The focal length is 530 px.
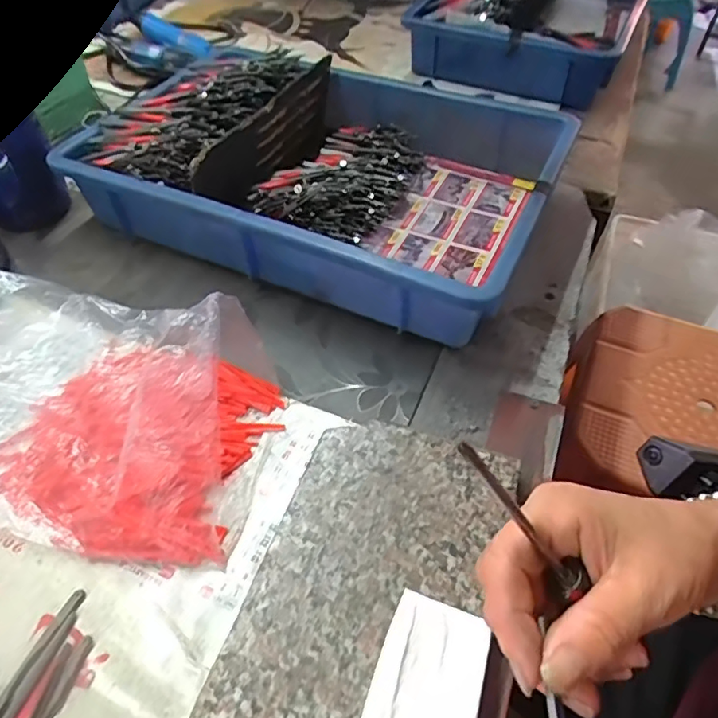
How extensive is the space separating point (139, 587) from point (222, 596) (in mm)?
51

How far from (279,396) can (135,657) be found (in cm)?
18.8

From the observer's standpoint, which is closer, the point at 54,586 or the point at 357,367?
the point at 54,586

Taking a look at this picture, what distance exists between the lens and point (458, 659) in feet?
0.892

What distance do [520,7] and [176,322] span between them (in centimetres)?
69.1

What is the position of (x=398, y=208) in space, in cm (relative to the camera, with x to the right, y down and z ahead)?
(4.1, -15.7, 55.2)

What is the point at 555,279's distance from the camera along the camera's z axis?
19.14 inches

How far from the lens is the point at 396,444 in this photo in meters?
0.355

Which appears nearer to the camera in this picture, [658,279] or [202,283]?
[202,283]

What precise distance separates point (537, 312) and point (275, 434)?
0.250 metres

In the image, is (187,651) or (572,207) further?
(572,207)

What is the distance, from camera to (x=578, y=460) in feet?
1.890

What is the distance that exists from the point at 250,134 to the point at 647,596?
46.8cm

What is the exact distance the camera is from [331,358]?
43.8cm

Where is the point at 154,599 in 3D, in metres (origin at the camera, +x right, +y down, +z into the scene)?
(-0.122, 0.144, 0.318)

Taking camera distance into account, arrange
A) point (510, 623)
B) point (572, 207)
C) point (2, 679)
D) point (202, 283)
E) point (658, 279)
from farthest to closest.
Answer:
point (658, 279), point (572, 207), point (202, 283), point (2, 679), point (510, 623)

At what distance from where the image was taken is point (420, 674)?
0.267m

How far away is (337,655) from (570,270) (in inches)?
15.10

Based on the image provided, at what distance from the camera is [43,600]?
0.321 m

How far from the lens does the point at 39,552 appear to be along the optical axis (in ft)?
1.109

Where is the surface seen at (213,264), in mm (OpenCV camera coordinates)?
(-137, -89, 502)

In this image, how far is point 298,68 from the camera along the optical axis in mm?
590

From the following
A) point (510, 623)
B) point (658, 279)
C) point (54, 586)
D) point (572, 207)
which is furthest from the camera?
point (658, 279)
